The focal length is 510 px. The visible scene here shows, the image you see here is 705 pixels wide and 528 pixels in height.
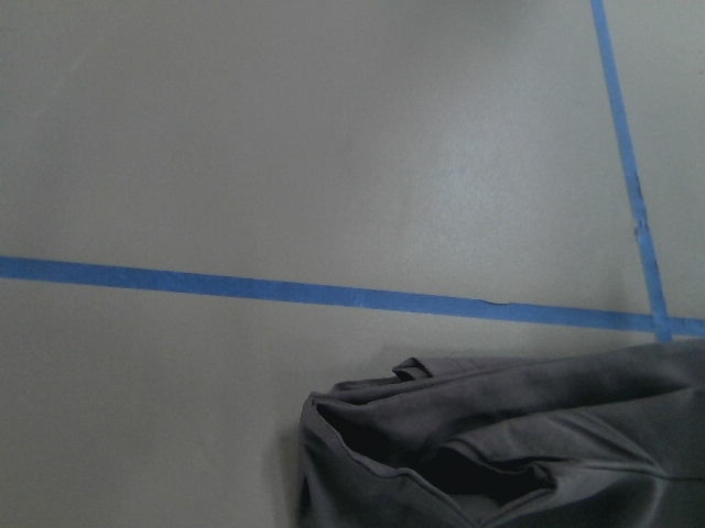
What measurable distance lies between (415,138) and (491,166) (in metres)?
0.047

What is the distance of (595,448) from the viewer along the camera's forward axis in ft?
0.781

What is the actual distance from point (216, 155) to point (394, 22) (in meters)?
0.146

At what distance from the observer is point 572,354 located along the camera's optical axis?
26.2 centimetres

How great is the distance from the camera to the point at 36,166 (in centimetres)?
24.8

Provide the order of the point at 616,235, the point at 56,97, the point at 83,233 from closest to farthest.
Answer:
the point at 83,233 < the point at 56,97 < the point at 616,235

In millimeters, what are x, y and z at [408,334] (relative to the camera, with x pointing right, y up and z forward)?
(27, -33, 250)

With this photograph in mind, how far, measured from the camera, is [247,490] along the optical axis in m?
0.215

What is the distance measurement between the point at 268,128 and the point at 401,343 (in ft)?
0.444

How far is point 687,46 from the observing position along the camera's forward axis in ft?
1.183

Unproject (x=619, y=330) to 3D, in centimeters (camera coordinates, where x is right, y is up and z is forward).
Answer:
(14.2, -3.4, 27.2)

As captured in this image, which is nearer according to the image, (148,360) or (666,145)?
(148,360)

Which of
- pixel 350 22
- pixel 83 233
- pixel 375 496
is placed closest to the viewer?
pixel 375 496

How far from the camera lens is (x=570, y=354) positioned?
10.30 inches

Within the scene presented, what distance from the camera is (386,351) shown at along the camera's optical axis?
24.6cm

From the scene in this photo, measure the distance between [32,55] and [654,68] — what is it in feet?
1.255

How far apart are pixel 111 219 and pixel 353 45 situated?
17.1 cm

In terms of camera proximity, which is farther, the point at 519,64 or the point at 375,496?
the point at 519,64

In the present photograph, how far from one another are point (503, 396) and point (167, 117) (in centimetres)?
22.0

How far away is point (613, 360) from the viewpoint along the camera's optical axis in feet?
0.840

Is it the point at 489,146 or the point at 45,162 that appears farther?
the point at 489,146

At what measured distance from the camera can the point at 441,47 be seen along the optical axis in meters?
0.319

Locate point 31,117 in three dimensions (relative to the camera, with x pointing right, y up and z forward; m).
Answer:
(-0.161, 0.075, 0.256)
